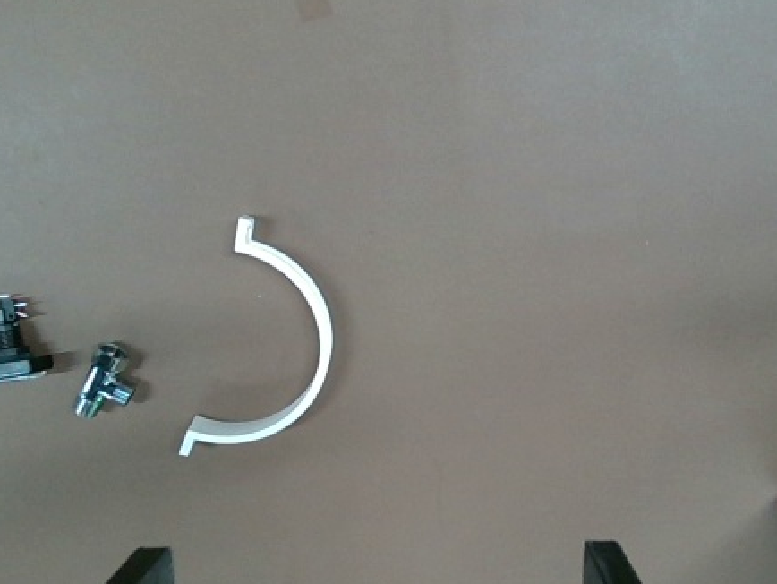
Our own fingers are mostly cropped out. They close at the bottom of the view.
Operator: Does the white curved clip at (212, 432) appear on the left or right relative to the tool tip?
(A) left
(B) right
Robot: (A)
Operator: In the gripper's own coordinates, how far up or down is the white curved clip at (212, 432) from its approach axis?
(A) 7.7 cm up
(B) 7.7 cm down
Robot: (B)
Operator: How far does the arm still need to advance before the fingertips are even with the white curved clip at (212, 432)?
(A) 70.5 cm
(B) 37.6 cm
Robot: (B)
